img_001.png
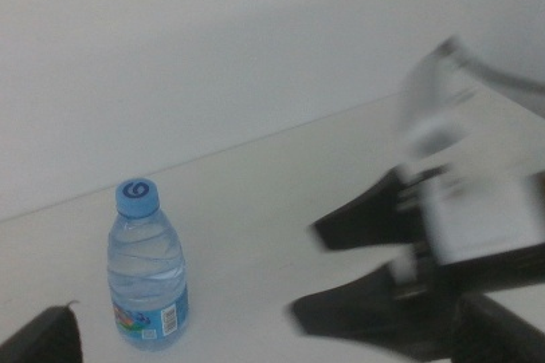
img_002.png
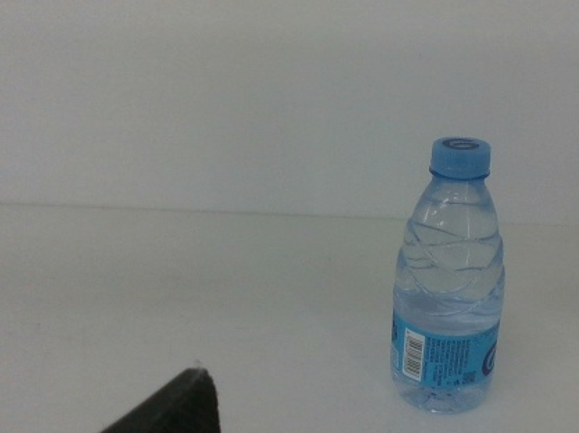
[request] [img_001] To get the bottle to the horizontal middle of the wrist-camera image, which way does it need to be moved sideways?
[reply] right
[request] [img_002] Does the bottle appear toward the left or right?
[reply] right
